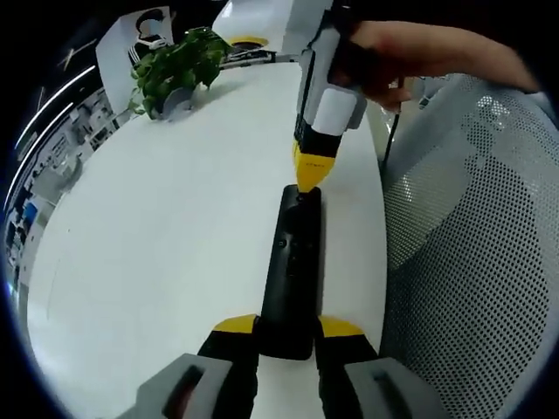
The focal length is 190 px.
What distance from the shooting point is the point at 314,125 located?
10.6 centimetres

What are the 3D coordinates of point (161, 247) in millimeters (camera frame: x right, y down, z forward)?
(-136, 24, 161)

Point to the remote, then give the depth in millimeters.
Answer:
[293, 271], 131 millimeters

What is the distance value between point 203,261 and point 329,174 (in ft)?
0.543

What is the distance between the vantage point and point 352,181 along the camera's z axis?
0.661 feet

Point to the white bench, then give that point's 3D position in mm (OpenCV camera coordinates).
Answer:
(157, 262), at (-135, 39, 152)

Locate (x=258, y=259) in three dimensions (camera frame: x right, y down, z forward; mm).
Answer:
(-26, 29, 153)

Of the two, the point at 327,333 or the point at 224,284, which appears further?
the point at 224,284

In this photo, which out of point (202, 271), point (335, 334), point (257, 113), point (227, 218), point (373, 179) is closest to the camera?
point (335, 334)

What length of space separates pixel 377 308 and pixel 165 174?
1.047ft

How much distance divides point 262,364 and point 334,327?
0.210ft

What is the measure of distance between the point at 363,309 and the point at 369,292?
0.57 inches

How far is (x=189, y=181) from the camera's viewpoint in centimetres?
21.6

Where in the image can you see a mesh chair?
(472, 262)

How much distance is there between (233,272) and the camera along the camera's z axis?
0.480 feet

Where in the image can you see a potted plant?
(175, 74)

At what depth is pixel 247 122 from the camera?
0.303 metres

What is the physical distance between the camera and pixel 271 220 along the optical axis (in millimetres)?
174

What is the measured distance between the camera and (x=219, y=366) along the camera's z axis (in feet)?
0.177

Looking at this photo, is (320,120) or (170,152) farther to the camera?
(170,152)

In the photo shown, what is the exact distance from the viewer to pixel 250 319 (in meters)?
0.096
